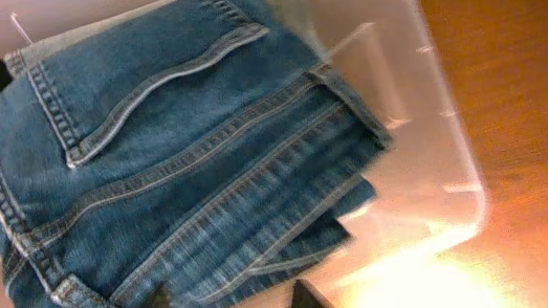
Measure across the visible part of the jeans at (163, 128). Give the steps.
Physical size: about 19.7 cm
Edges: (122, 23), (233, 304)
Size in the image = sqrt((233 - 122)^2 + (304 - 23)^2) = 302 px
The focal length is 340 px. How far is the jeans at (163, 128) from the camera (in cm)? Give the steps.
Depth = focal length * physical size / size in the image = 340 * 19.7 / 302 = 22.2 cm
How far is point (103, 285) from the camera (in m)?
0.19
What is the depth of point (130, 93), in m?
0.21
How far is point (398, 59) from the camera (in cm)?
39.6
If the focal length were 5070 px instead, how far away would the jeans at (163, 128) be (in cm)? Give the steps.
Depth = focal length * physical size / size in the image = 5070 * 19.7 / 302 = 330.7 cm
